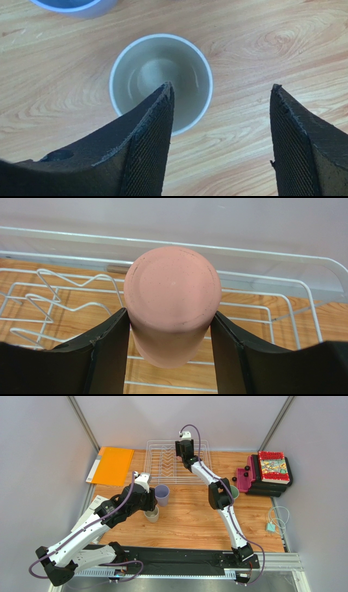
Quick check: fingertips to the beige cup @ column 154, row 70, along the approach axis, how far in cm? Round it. about 13 cm
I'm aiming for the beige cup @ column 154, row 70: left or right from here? left
